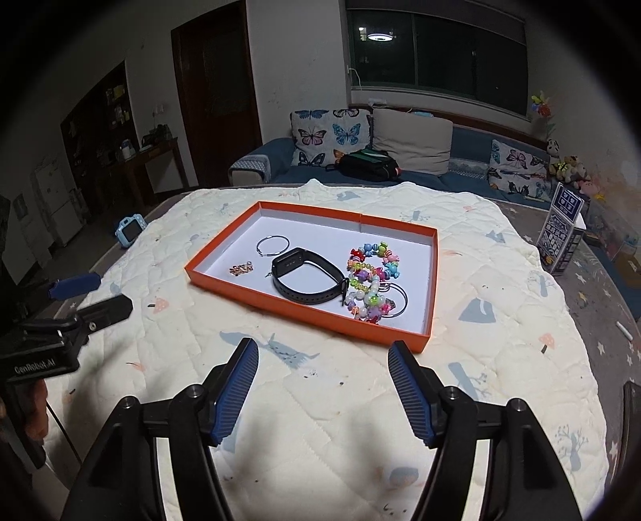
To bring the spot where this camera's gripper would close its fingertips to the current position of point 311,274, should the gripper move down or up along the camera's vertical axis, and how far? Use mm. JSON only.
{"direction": "up", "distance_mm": 40}

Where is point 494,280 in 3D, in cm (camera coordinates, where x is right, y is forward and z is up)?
(22.9, 26.8, -0.4)

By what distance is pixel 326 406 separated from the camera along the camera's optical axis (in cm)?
18.5

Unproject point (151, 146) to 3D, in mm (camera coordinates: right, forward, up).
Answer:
(-1709, 1759, 1314)

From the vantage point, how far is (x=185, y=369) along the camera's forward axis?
0.698 ft

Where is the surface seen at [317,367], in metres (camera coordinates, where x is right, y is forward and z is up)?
(-0.004, 0.215, -0.082)

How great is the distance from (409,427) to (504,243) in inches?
13.14

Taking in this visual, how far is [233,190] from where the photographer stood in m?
0.563

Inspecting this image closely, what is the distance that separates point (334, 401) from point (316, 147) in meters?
1.805

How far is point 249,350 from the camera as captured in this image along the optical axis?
108mm

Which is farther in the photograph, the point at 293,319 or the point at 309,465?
the point at 293,319

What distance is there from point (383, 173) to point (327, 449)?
4.950 ft

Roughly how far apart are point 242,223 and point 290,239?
0.091 meters

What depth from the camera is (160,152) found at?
1.844 meters

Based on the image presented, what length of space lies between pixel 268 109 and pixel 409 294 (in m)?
2.184

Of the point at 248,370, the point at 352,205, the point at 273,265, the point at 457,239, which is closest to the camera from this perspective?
the point at 248,370

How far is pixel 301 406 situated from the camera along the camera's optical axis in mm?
186

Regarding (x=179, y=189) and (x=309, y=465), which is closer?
(x=309, y=465)

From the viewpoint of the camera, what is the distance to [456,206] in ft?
1.382

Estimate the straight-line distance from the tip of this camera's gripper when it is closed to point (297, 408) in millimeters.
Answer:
94

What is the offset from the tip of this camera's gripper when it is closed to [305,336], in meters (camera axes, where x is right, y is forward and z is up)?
(-0.018, 0.113, -0.023)

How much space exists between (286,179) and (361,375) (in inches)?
60.08

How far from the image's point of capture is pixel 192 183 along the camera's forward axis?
239.7 cm

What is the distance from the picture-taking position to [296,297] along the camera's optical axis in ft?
0.878

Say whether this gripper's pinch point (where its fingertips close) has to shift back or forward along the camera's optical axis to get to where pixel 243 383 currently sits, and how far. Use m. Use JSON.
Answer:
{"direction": "back", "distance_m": 0.035}

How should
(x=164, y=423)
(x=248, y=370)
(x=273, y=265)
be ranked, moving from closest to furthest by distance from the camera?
1. (x=164, y=423)
2. (x=248, y=370)
3. (x=273, y=265)

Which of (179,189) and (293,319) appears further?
(179,189)
